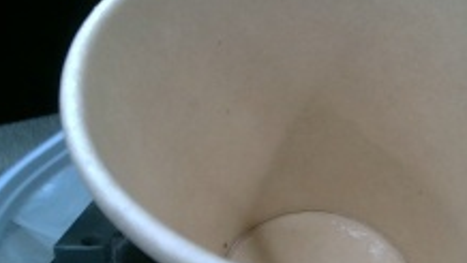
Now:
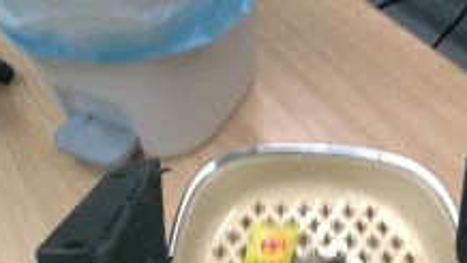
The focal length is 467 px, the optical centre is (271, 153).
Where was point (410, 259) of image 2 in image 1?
out of view
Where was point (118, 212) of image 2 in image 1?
on the gripper
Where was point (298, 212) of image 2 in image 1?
out of view
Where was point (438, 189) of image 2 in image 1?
out of view
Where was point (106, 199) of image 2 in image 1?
on the gripper
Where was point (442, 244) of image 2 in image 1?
out of view
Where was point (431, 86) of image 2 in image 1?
out of view
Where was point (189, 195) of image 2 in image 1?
out of view
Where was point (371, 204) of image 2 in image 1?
out of view
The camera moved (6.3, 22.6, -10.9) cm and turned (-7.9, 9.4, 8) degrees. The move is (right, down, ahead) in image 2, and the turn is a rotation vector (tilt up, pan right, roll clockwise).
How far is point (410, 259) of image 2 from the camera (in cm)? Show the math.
Match in image 1: out of view, so can't triangulate
Depth by eye ≈ 23.9 cm
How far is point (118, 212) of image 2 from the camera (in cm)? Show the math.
Match in image 1: it moves with the camera, so can't triangulate
Depth by eye ≈ 7.7 cm
